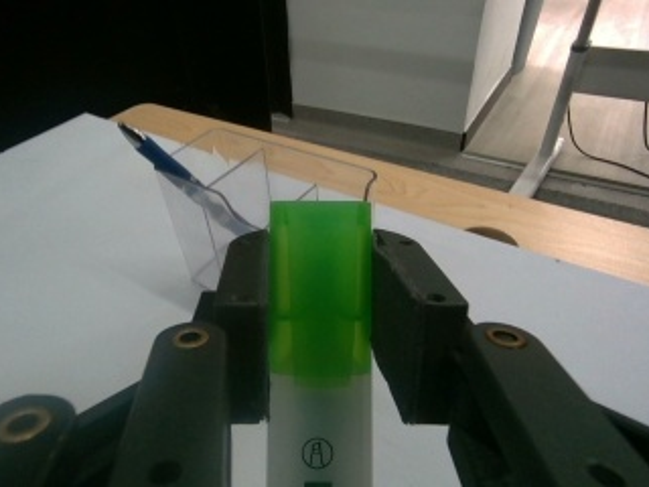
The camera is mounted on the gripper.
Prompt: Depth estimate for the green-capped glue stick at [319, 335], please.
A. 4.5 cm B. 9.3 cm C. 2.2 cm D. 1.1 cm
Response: B.

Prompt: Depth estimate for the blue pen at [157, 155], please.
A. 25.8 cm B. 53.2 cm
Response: A.

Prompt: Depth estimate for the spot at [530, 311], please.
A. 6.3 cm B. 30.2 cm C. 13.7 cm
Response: B.

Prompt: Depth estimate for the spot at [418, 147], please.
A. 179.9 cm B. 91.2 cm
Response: A.

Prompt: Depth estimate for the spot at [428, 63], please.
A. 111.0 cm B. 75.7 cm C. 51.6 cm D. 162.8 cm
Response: D.

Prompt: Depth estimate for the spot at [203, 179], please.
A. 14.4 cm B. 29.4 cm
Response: B.

